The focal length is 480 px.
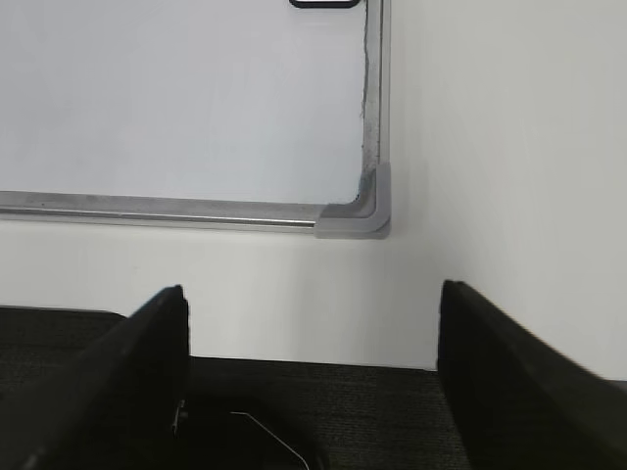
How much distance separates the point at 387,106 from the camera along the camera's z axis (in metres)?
0.317

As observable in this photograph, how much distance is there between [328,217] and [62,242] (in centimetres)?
16.7

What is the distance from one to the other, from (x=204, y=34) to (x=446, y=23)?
17.1cm

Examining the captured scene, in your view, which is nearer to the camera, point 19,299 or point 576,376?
point 576,376

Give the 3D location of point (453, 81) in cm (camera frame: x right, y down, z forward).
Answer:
(9.2, -9.0, 32.3)

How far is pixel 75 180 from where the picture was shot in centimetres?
31.1

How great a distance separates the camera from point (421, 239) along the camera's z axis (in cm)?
28.8

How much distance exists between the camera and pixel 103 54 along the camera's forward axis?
34.3 centimetres

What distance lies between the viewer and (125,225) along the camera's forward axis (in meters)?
0.302

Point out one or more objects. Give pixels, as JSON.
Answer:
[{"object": "eraser", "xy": [323, 3]}]

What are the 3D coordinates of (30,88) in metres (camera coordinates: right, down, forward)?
(-0.199, -0.090, 0.338)

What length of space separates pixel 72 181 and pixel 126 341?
25.6 cm

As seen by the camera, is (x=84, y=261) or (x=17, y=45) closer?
(x=84, y=261)

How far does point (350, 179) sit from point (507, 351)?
21.5 centimetres

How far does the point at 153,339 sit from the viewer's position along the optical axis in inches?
3.79

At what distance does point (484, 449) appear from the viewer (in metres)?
0.094

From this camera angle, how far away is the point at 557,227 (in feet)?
0.936
